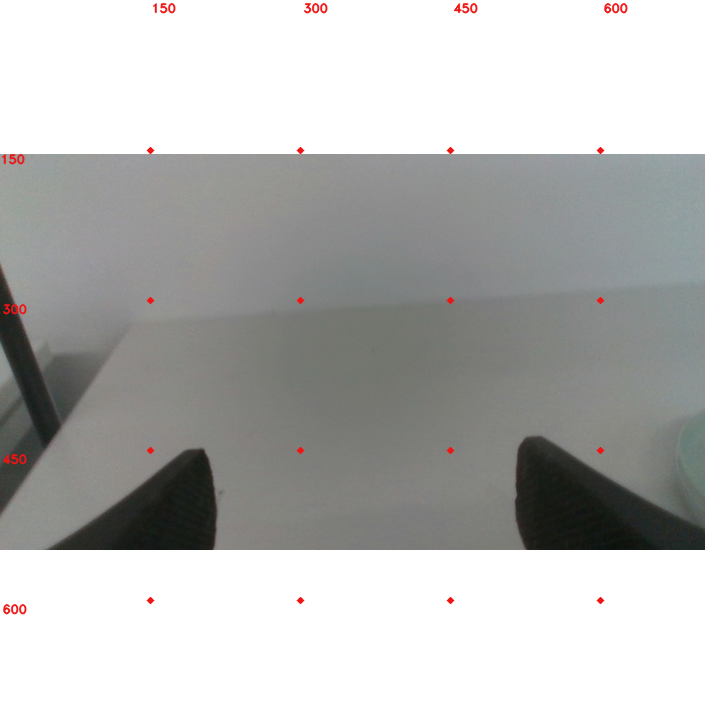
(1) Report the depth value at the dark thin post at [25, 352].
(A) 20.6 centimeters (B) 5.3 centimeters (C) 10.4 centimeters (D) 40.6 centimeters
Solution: D
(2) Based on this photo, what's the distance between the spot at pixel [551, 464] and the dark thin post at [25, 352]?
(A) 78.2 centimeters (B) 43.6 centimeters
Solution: B
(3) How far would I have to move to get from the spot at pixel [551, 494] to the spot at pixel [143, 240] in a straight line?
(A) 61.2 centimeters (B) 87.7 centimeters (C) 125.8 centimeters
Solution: A
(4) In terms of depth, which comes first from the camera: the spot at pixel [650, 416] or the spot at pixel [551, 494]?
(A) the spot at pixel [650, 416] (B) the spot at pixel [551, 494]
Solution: B
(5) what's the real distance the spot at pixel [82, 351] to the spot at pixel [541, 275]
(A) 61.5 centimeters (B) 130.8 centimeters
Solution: A
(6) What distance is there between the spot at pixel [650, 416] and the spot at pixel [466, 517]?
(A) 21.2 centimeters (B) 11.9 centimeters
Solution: A
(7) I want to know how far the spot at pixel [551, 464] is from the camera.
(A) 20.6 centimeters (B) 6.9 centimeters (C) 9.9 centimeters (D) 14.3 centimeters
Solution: C
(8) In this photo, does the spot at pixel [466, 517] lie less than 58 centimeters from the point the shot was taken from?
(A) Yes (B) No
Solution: A
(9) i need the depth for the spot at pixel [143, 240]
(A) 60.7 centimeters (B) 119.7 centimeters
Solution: A
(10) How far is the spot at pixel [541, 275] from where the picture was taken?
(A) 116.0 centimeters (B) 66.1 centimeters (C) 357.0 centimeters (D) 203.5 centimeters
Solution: B
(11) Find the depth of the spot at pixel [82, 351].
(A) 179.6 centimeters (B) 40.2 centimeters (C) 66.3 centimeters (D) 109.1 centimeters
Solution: C
